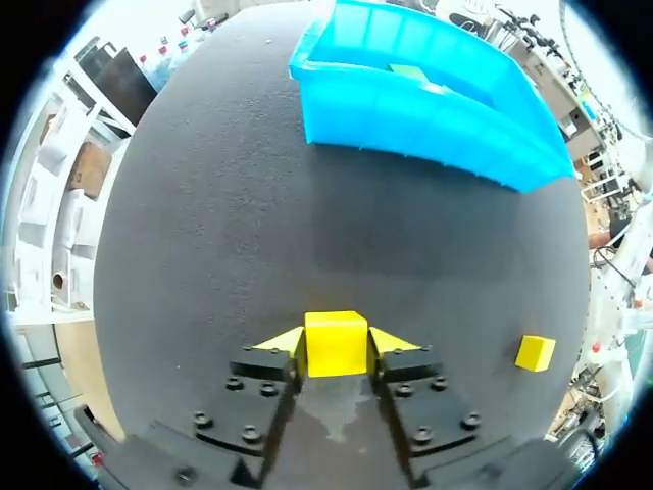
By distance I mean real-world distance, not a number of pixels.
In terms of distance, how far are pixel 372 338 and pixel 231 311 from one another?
91 mm

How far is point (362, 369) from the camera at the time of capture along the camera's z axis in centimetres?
9.8

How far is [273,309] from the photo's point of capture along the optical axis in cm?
12.7

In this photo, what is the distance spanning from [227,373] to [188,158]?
0.170m

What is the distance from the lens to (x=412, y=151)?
135 millimetres

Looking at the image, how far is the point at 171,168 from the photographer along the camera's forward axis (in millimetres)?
134

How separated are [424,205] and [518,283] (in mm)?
121

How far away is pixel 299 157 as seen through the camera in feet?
0.468

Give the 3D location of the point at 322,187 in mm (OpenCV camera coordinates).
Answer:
(-9, -42, 140)

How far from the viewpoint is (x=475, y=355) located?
13.1 centimetres

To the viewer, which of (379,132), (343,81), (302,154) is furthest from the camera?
(302,154)

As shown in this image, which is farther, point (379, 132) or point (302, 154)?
point (302, 154)

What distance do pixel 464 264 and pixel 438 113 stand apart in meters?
0.107

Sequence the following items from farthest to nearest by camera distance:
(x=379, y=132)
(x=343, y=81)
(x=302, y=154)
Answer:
(x=302, y=154) → (x=379, y=132) → (x=343, y=81)

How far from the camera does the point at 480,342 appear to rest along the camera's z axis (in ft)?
0.437

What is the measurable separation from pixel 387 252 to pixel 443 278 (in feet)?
0.152

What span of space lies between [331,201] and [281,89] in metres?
0.125

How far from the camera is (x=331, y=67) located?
0.237 ft

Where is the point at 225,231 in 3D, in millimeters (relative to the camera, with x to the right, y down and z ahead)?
(-74, -12, 131)

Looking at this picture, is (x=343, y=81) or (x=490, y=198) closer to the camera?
(x=343, y=81)

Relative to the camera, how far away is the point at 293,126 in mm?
147

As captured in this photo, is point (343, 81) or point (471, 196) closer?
point (343, 81)

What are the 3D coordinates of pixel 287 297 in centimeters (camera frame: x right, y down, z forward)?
(-3.0, 3.0, 12.9)
